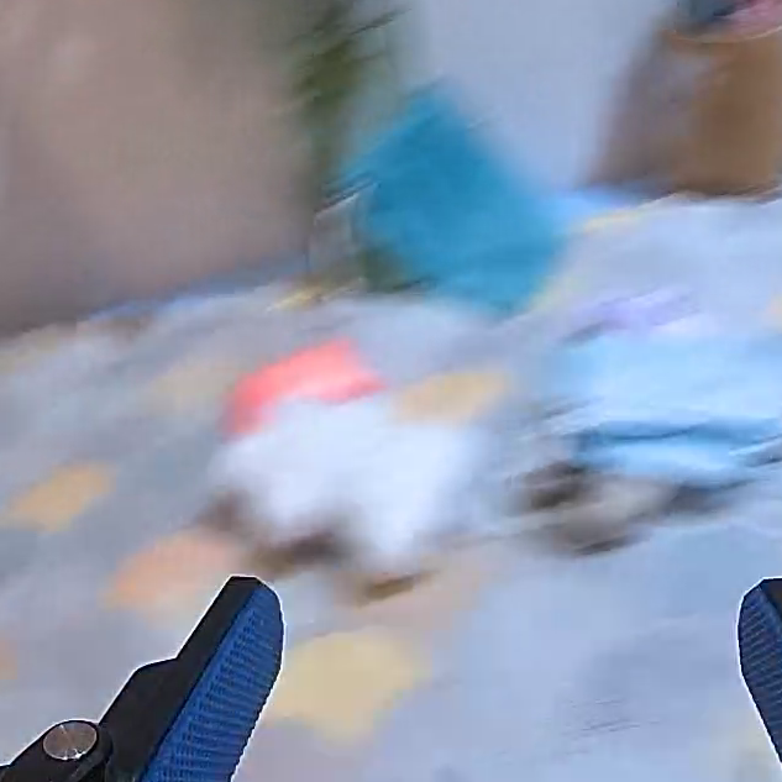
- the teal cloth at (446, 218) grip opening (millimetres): 119
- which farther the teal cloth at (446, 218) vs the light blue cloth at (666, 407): teal cloth
